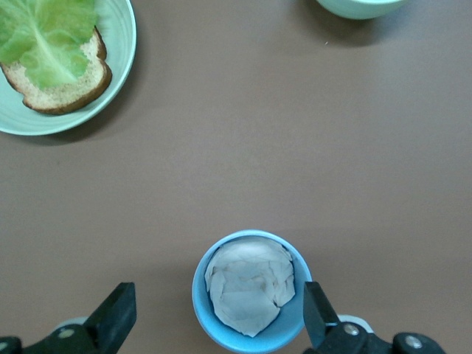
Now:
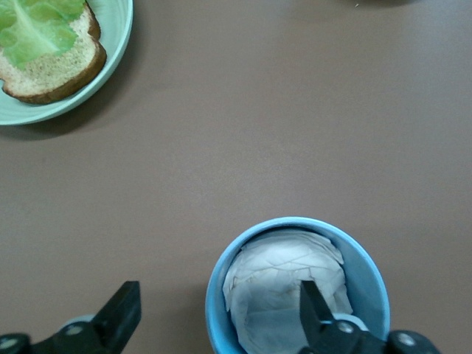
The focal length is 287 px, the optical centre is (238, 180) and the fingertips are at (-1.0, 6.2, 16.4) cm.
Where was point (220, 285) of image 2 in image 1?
[203, 273]
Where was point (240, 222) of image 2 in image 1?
[221, 221]
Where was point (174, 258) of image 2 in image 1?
[167, 248]
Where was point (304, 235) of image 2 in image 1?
[266, 239]
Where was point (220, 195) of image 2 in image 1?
[206, 199]
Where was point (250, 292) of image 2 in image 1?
[225, 277]
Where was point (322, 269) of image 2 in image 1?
[278, 263]
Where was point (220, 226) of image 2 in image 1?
[204, 223]
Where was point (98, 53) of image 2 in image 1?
[105, 74]
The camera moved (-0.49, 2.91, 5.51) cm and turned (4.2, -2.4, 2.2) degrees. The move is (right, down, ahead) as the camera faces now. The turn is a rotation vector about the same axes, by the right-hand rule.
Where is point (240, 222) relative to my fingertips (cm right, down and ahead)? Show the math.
In image 1: (221, 221)
Lens distortion: small
With the camera's turn undone = (221, 221) rotated by (-4.2, 2.4, -2.2) degrees = (235, 243)
Shift in y = 243 - 222 = 21 px
Pixels from centre = 243 - 180 = 63 px
Depth = (focal length · move down - pixels from centre · move ahead) / shift = (287 · 2.91 - 63 · 5.51) / 21 = (835.17 - 347.13) / 21 = 488.04 / 21 = 23.2 cm
Right of the camera = (x - centre x) · depth / focal length = (240 - 238) · 23.2 / 287 = 0.2 cm
Down from the camera = (y - centre y) · depth / focal length = (222 - 180) · 23.2 / 287 = 3.4 cm
Offset = (right, down, depth) - fingertips = (0.2, 3.4, 23.2) - (-1.0, 6.2, 16.4) = (1.2, -2.8, 6.8) cm
Would the fingertips close on that exact spot? no
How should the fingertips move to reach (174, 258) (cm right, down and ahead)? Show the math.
In image 1: (167, 248)
Lens distortion: small
With the camera's turn undone = (167, 248) rotated by (-4.2, 2.4, -2.2) degrees = (181, 272)
Shift in y = 272 - 258 = 14 px
Pixels from centre = 272 - 180 = 92 px
Depth = (focal length · move down - pixels from centre · move ahead) / shift = (287 · 2.91 - 92 · 5.51) / 14 = (835.17 - 506.92) / 14 = 328.25 / 14 = 23.4 cm
Right of the camera = (x - centre x) · depth / focal length = (174 - 238) · 23.4 / 287 = -5.2 cm
Down from the camera = (y - centre y) · depth / focal length = (258 - 180) · 23.4 / 287 = 6.4 cm
Offset = (right, down, depth) - fingertips = (-5.2, 6.4, 23.4) - (-1.0, 6.2, 16.4) = (-4.2, 0.2, 7.0) cm
Would the fingertips close on that exact spot? no
